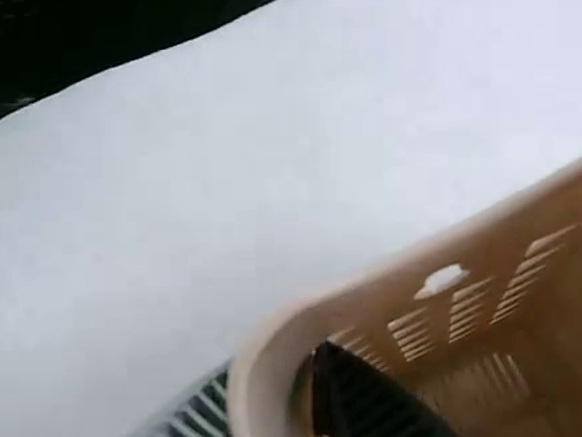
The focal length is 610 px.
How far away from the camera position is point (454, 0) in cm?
27.9

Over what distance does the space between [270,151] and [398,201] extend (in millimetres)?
61

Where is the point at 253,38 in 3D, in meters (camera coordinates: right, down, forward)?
(-0.018, -0.085, 0.291)

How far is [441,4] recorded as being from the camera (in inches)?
11.02

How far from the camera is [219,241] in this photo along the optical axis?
257 millimetres

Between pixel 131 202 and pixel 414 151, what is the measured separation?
125 millimetres

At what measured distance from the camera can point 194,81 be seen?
288 millimetres

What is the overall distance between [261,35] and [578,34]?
0.464 ft

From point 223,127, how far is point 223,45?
0.044 meters

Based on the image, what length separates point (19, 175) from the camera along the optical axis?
0.286 metres

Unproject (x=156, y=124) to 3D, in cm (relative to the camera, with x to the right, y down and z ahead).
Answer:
(-6.1, -4.3, 28.3)

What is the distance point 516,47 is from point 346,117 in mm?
80

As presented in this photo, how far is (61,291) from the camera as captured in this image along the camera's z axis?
0.262 meters

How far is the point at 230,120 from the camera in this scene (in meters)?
0.278

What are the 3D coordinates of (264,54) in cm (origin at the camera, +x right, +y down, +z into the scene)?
(-1.2, -7.6, 28.7)

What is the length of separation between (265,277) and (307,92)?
8.8 centimetres

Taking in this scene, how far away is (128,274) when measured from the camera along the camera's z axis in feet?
0.851

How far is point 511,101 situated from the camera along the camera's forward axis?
0.257m
